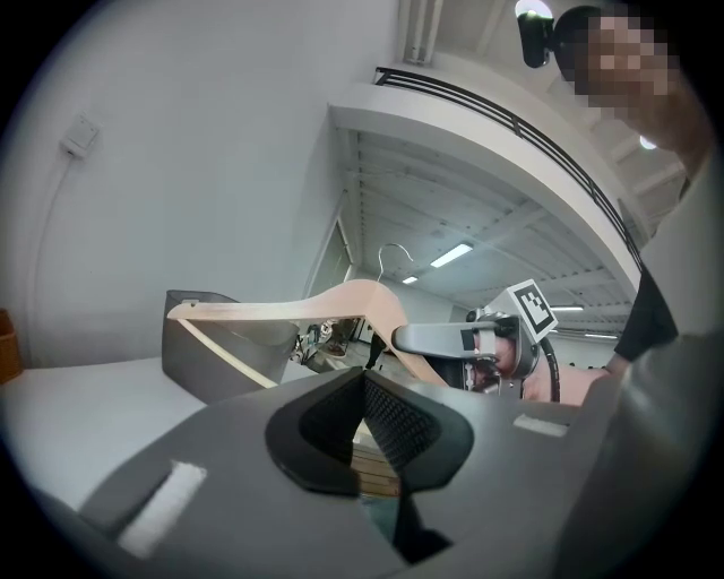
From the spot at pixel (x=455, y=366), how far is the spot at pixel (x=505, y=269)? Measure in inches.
152.2

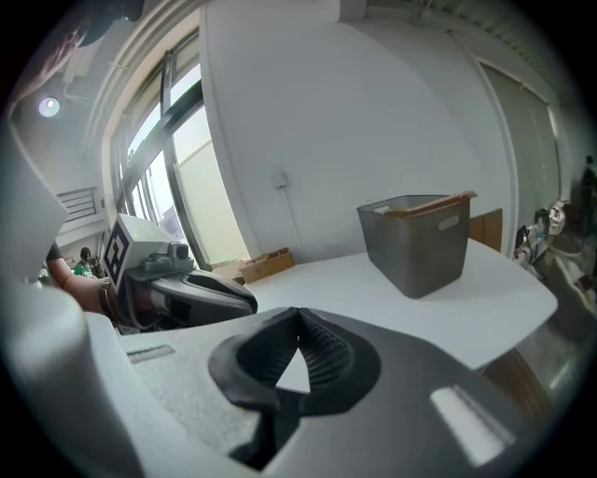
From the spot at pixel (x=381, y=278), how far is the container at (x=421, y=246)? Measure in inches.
9.0

